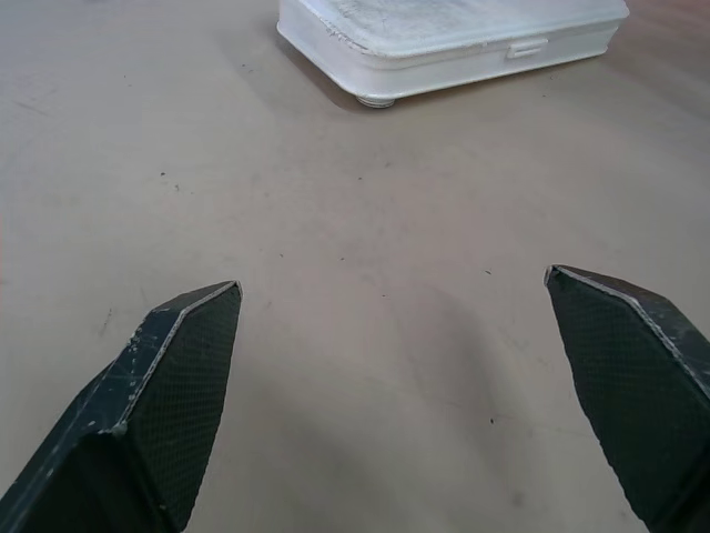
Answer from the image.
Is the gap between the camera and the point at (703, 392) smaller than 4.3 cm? Nope
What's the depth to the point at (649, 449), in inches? 2.6 in
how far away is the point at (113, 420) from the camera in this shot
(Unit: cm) 5.7 cm
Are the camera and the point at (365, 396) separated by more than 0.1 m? Yep
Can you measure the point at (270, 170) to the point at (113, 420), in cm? 15.2 cm
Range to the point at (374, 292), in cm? 15.9 cm
